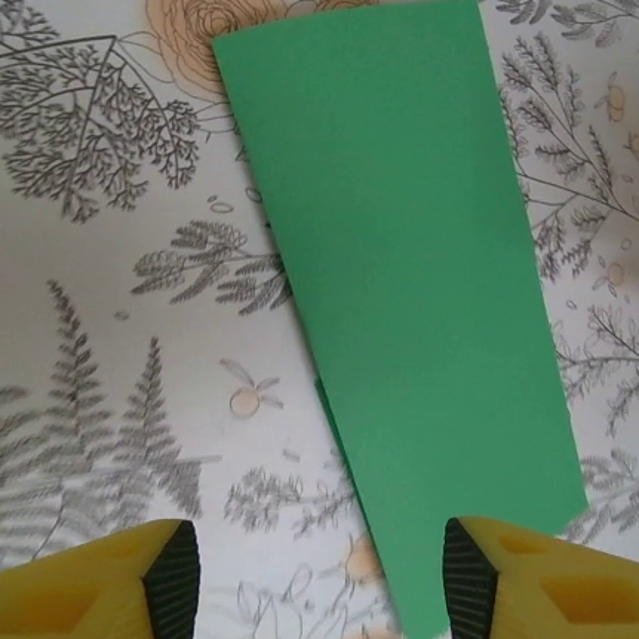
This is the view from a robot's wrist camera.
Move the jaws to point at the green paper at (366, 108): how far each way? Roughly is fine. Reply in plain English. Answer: About 1 centimetre to the right and 6 centimetres up.
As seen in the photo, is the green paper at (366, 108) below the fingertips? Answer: No.
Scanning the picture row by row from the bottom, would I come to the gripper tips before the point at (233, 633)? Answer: No.
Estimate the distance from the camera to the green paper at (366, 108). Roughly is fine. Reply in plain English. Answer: It's about 17 centimetres away.
